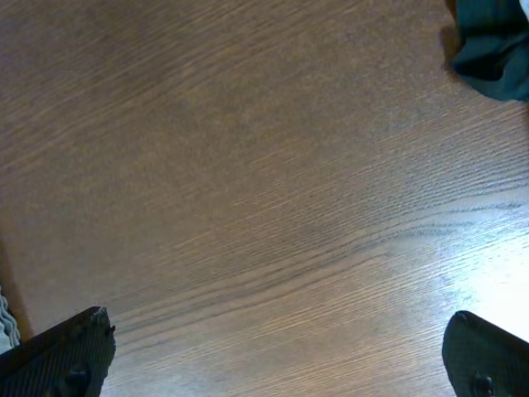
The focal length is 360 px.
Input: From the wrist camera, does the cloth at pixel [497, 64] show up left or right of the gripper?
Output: right
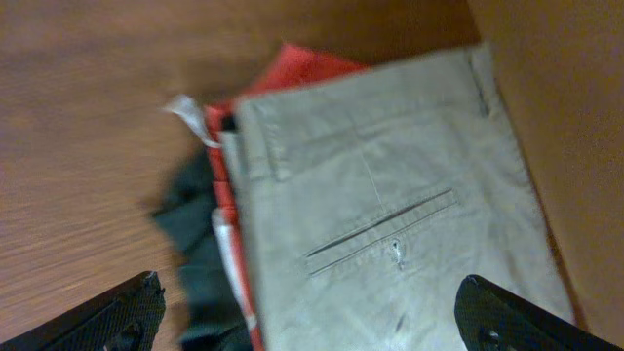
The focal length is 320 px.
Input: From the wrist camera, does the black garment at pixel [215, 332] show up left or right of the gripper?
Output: left
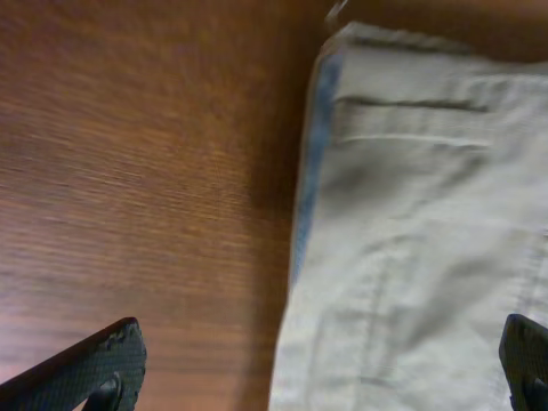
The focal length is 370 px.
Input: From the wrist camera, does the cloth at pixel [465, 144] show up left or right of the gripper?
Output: right
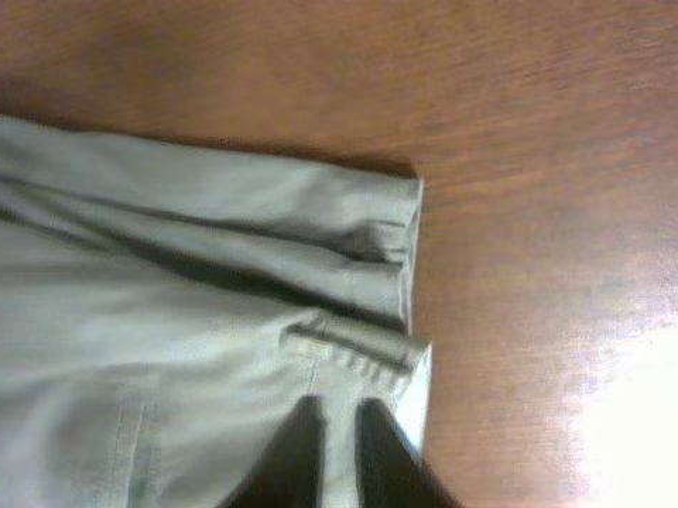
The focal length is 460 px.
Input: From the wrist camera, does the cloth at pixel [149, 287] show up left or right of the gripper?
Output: left
